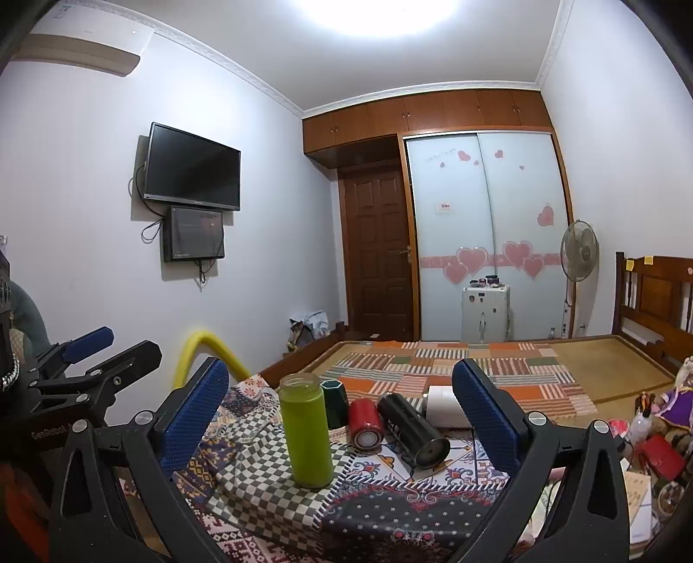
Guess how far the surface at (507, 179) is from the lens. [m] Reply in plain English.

The distance from the camera to the surface at (507, 179) is 1.82 m.

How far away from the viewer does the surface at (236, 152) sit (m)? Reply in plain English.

In this image, the depth of the surface at (236, 152) is roughly 1.51 m.

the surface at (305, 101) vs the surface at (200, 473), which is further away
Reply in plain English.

In terms of distance to the camera, between the surface at (305, 101) and the surface at (200, 473) the larger belongs to the surface at (305, 101).

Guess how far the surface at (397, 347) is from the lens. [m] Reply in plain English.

The surface at (397, 347) is at a depth of 1.47 m.

